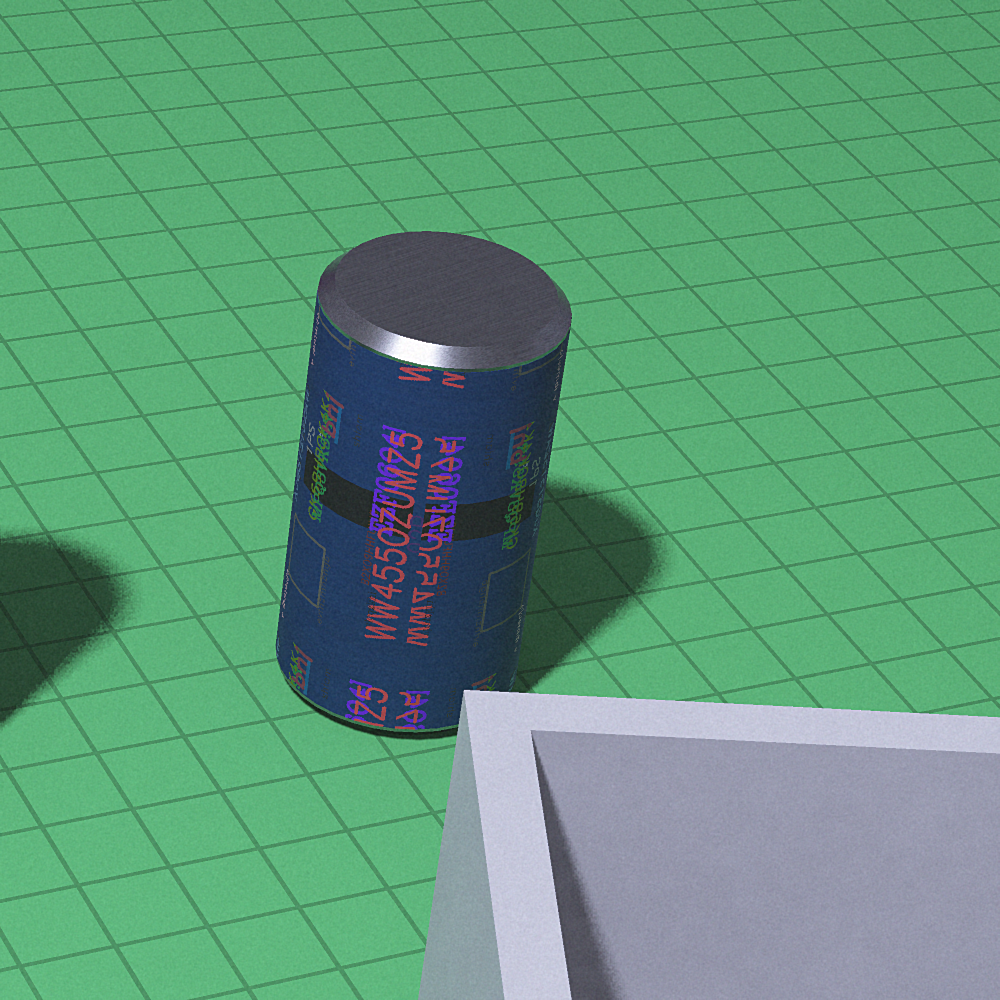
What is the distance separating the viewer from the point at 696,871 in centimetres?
86.3

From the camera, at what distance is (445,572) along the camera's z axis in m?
1.087

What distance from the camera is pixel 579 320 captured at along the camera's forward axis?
1314mm

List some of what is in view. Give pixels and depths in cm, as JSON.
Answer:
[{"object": "can", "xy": [419, 478], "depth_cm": 107.0}]

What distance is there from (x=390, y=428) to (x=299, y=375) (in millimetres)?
205

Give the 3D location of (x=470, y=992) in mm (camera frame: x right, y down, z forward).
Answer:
(-6, 96, 813)

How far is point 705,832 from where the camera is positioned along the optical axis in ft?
2.813

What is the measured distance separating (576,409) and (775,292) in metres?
0.107

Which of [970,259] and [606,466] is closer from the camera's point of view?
[606,466]

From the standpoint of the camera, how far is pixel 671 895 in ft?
2.841

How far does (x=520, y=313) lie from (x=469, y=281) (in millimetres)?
19

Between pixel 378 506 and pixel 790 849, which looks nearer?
pixel 790 849

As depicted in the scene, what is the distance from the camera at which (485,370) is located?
105.5cm

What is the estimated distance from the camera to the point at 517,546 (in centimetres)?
109.7

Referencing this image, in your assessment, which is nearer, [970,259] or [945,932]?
[945,932]

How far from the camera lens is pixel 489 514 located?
1.082 metres

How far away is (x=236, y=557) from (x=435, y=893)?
1.048ft

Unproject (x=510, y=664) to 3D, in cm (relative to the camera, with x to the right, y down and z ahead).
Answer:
(0.3, 4.4, 112.5)
